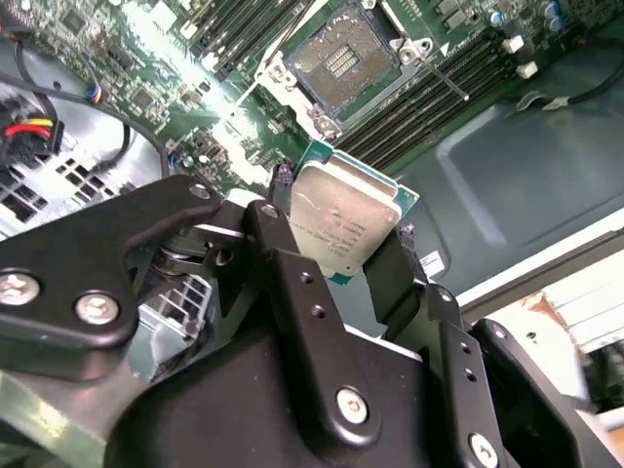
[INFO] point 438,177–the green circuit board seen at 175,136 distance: 19 cm
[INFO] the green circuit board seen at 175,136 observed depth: 29 cm
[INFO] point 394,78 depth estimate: 26 cm
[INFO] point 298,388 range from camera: 7 cm
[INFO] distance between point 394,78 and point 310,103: 6 cm
